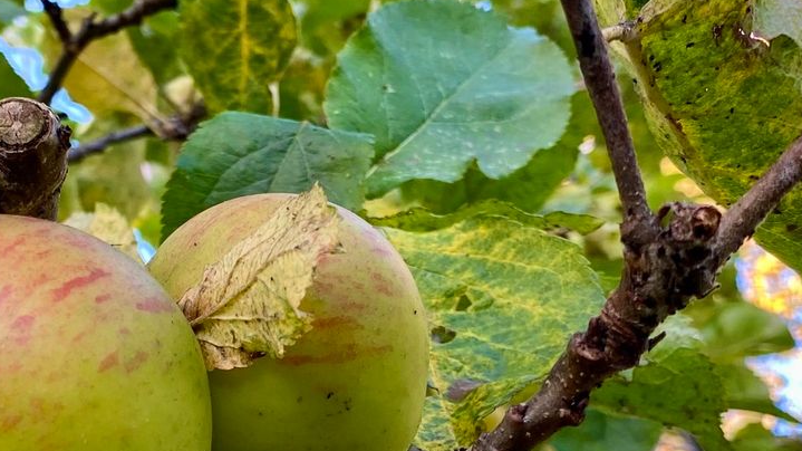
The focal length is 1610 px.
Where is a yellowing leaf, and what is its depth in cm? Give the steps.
Pixel: (262, 285)
Endpoints: (206, 365), (326, 199)
Size in the image = sqrt((326 - 206)^2 + (365 - 199)^2) = 205 px
Real size ≈ 3.8 cm
Distance = focal length * real size / size in the image = 1610 * 3.8 / 205 = 29.8 cm
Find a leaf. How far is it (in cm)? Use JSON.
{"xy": [756, 104], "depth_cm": 31.9}
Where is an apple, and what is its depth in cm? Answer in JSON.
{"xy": [3, 428], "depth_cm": 28.2}
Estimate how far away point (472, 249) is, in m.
0.419
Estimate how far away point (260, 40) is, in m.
0.544
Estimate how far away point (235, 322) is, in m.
0.306
